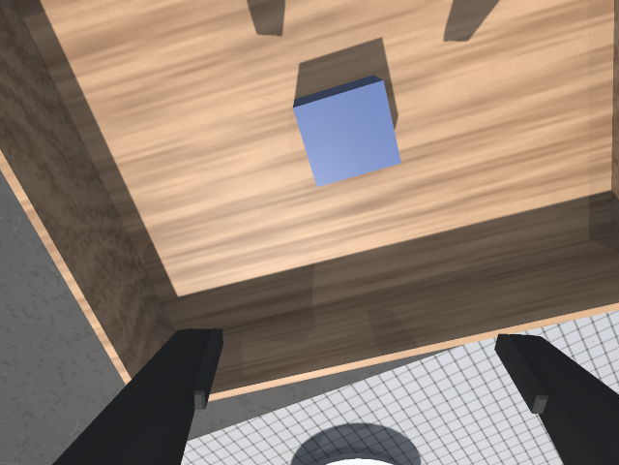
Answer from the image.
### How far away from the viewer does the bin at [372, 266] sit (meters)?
Close to 0.212 m.

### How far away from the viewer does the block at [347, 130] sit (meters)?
Close to 0.161 m.

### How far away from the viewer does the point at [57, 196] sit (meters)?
Close to 0.161 m.

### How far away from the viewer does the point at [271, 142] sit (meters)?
Close to 0.187 m.

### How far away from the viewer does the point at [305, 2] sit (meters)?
Close to 0.166 m.

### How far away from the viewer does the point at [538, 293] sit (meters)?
Close to 0.182 m.

